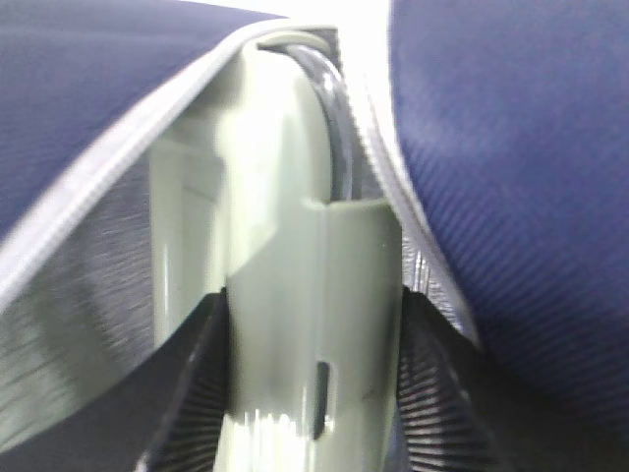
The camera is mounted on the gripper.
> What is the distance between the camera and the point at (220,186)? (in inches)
The camera depth at the point at (220,186) is 4.3 inches.
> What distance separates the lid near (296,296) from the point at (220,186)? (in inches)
The Euclidean distance from the lid near (296,296) to the point at (220,186) measures 1.3 inches.
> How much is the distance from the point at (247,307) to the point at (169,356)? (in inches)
The Euclidean distance from the point at (247,307) to the point at (169,356) measures 0.8 inches.
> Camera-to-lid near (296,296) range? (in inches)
From the viewpoint of this photo, the lid near (296,296) is 3.7 inches away.
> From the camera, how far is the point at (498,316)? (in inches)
The range from the camera to the point at (498,316) is 3.2 inches.
